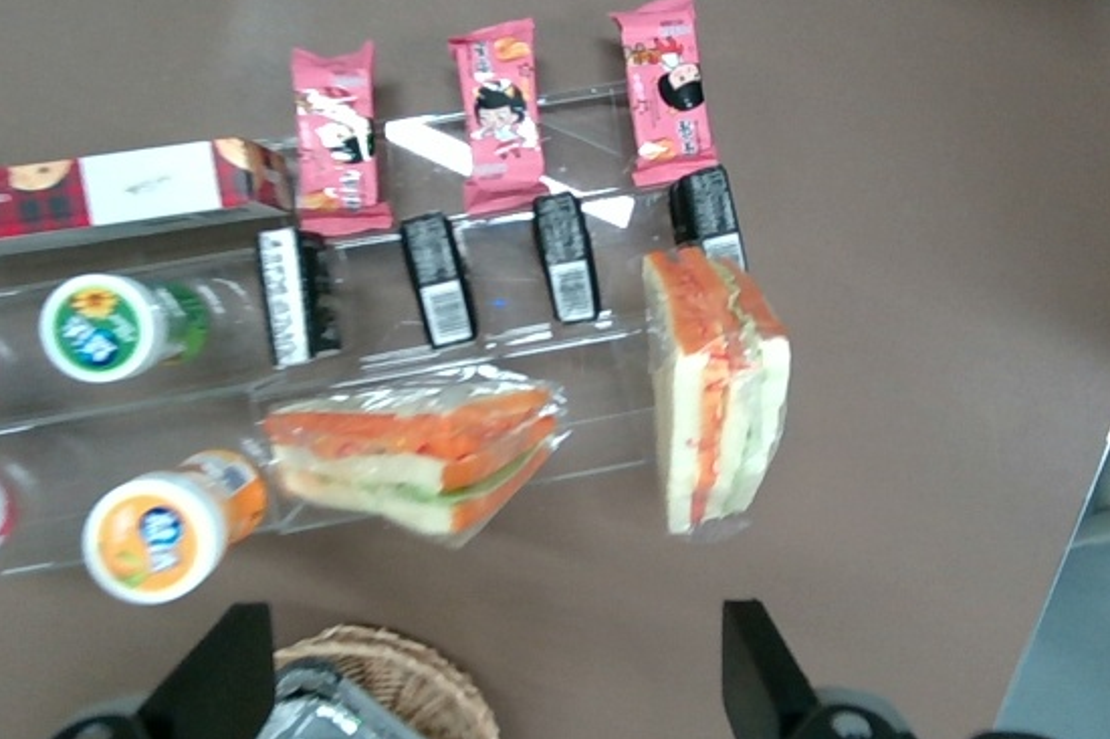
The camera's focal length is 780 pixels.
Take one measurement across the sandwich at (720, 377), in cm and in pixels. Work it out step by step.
Physical size ~ 14.0 cm
Opposite edges: (710, 252), (733, 516)
Size in pixels = sqrt((733 - 710)**2 + (516 - 252)**2) = 265 px
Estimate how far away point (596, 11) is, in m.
0.568
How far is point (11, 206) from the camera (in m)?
0.438
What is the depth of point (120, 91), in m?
0.550
